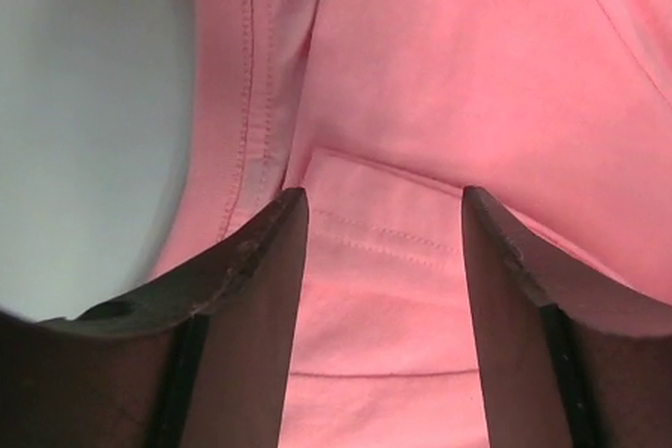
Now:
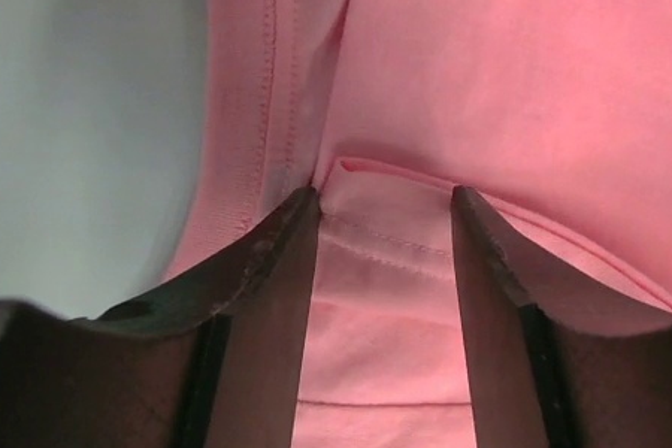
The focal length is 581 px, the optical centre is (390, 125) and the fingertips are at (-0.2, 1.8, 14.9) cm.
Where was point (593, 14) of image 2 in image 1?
[520, 27]
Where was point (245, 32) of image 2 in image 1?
[227, 48]
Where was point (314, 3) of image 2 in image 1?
[285, 23]
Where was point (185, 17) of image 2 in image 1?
[176, 35]
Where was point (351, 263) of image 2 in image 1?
[324, 247]
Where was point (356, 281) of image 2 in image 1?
[327, 262]
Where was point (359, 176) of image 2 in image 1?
[330, 170]
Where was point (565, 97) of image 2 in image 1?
[501, 99]
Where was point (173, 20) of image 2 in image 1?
[166, 38]
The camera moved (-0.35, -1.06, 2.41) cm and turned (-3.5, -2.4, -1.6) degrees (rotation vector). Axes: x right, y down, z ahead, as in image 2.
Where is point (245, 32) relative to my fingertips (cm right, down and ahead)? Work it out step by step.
Match in image 1: (227, 48)
Lens distortion: small
With the camera's turn undone = (227, 48) rotated by (3.5, 2.4, 1.6) degrees = (254, 8)
Disparity in y = 8 − 32 = -24 px
Pixels from centre = 8 − 125 = -117 px
Depth = (focal length × move down − pixels from centre × move ahead) ÷ disparity = (581 × (-1.06) − (-117) × 2.41) ÷ (-24) = (-615.86 − (-281.97)) ÷ (-24) = -333.89 ÷ (-24) = 13.9 cm
Right of the camera = (x − centre x) × depth ÷ focal length = (245 − 390) × 13.9 ÷ 581 = -3.5 cm
Down from the camera = (y − centre y) × depth ÷ focal length = (32 − 125) × 13.9 ÷ 581 = -2.2 cm
From the fingertips = (right, down, depth) − fingertips = (-3.5, -2.2, 13.9) − (-0.2, 1.8, 14.9) = (-3.3, -4.0, -1.0) cm
Between the fingers? no
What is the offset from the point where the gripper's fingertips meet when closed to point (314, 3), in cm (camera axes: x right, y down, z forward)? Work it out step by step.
Match in image 1: (285, 23)
Lens distortion: small
With the camera's turn undone = (285, 23) rotated by (3.5, 2.4, 1.6) degrees = (312, -16)
Disparity in y = -16 − 3 = -19 px
Pixels from centre = -16 − 125 = -141 px
Depth = (focal length × move down − pixels from centre × move ahead) ÷ disparity = (581 × (-1.06) − (-141) × 2.41) ÷ (-19) = (-615.86 − (-339.81)) ÷ (-19) = -276.05 ÷ (-19) = 14.5 cm
Right of the camera = (x − centre x) × depth ÷ focal length = (314 − 390) × 14.5 ÷ 581 = -1.9 cm
Down from the camera = (y − centre y) × depth ÷ focal length = (3 − 125) × 14.5 ÷ 581 = -3.0 cm
From the fingertips = (right, down, depth) − fingertips = (-1.9, -3.0, 14.5) − (-0.2, 1.8, 14.9) = (-1.7, -4.8, -0.4) cm
Between the fingers? no
